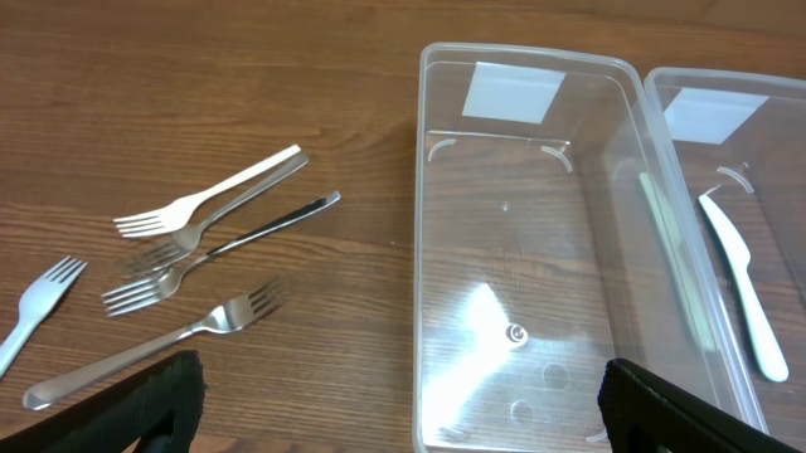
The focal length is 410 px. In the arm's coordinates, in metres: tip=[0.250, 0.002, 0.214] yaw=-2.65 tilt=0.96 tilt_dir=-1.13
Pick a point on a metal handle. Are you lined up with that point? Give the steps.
Metal handle: at (43, 394)
Going straight down, the gripper lands at: (375, 424)
Gap right in the image ≈ -0.231 m
Gap up in the image ≈ 0.015 m
Image right, in the arm's axes = (cos(yaw), sin(yaw)) = (cos(-2.65), sin(-2.65)) = (-0.882, -0.472)
Image up, in the arm's axes = (-sin(yaw), cos(yaw)) = (0.472, -0.882)
Move = gap right × image right + gap up × image up = -0.231 × (-0.882, -0.472) + 0.015 × (0.472, -0.882) = (0.211, 0.096) m
New position = tip + move = (0.250, 0.002) + (0.211, 0.096) = (0.461, 0.098) m
Distance to move = √(0.211² + 0.096²) = 0.232 m
Lined up (within 0.02 m)? 0.232 ≥ 0.02, so no
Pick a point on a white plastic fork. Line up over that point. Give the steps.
White plastic fork: at (166, 219)
Going straight down, the gripper lands at: (375, 424)
Gap right in the image ≈ -0.186 m
Gap up in the image ≈ 0.155 m
Image right, in the arm's axes = (cos(yaw), sin(yaw)) = (cos(-2.65), sin(-2.65)) = (-0.882, -0.472)
Image up, in the arm's axes = (-sin(yaw), cos(yaw)) = (0.472, -0.882)
Move = gap right × image right + gap up × image up = -0.186 × (-0.882, -0.472) + 0.155 × (0.472, -0.882) = (0.237, -0.049) m
New position = tip + move = (0.250, 0.002) + (0.237, -0.049) = (0.487, -0.047) m
Distance to move = √(0.237² + (-0.049)²) = 0.242 m
Already lined up (within 0.02 m)? 0.242 ≥ 0.02, so no
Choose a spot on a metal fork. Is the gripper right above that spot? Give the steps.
Metal fork: at (233, 315)
Going straight down, the gripper lands at: (375, 424)
Gap right in the image ≈ -0.113 m
Gap up in the image ≈ 0.074 m
Image right, in the arm's axes = (cos(yaw), sin(yaw)) = (cos(-2.65), sin(-2.65)) = (-0.882, -0.472)
Image up, in the arm's axes = (-sin(yaw), cos(yaw)) = (0.472, -0.882)
Move = gap right × image right + gap up × image up = -0.113 × (-0.882, -0.472) + 0.074 × (0.472, -0.882) = (0.135, -0.012) m
New position = tip + move = (0.250, 0.002) + (0.135, -0.012) = (0.385, -0.010) m
Distance to move = √(0.135² + (-0.012)²) = 0.136 m
Lined up (within 0.02 m)? 0.136 ≥ 0.02, so no
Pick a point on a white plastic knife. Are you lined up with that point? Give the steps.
White plastic knife: at (762, 337)
Going straight down, the gripper lands at: (375, 424)
Gap right in the image ≈ 0.316 m
Gap up in the image ≈ 0.068 m
Image right, in the arm's axes = (cos(yaw), sin(yaw)) = (cos(-2.65), sin(-2.65)) = (-0.882, -0.472)
Image up, in the arm's axes = (-sin(yaw), cos(yaw)) = (0.472, -0.882)
Move = gap right × image right + gap up × image up = 0.316 × (-0.882, -0.472) + 0.068 × (0.472, -0.882) = (-0.247, -0.209) m
New position = tip + move = (0.250, 0.002) + (-0.247, -0.209) = (0.003, -0.207) m
Distance to move = √((-0.247)² + (-0.209)²) = 0.324 m
Lined up (within 0.02 m)? 0.324 ≥ 0.02, so no
